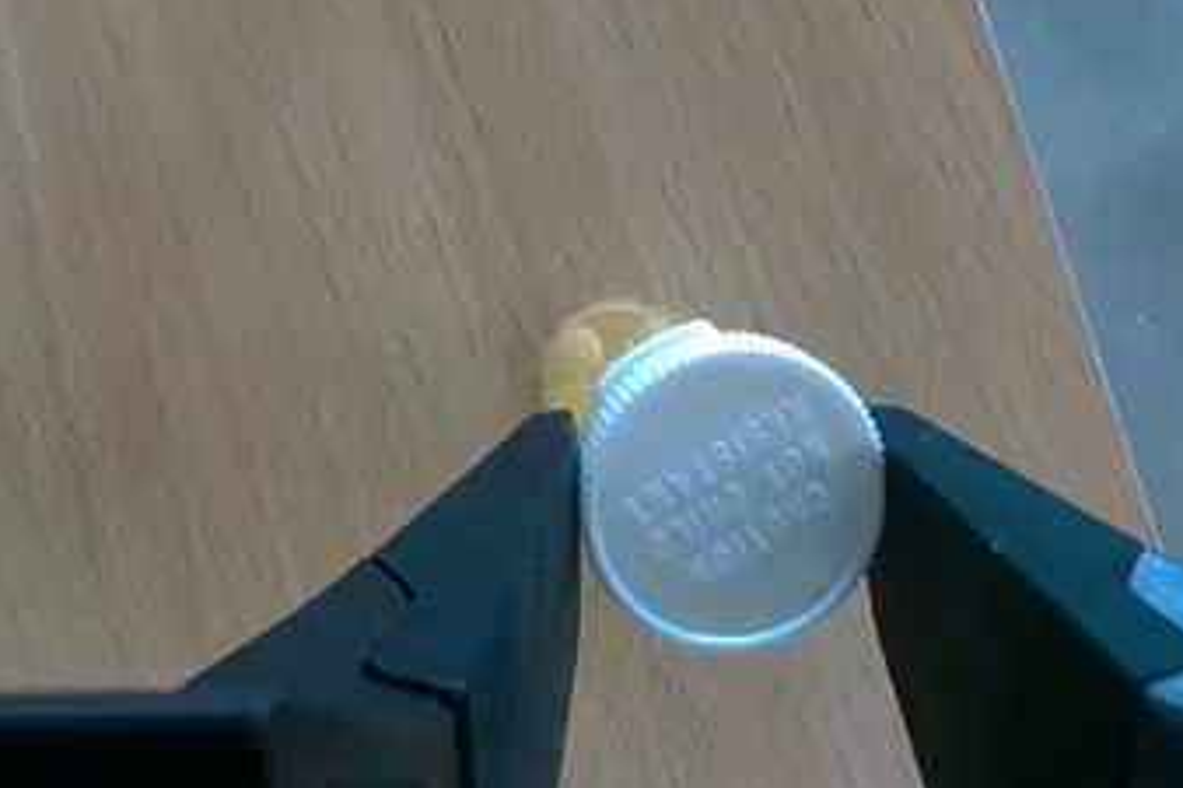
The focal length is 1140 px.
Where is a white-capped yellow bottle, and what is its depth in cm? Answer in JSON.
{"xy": [726, 488], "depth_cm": 9.4}
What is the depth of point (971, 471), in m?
0.09
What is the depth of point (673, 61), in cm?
15.3
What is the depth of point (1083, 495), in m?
0.17
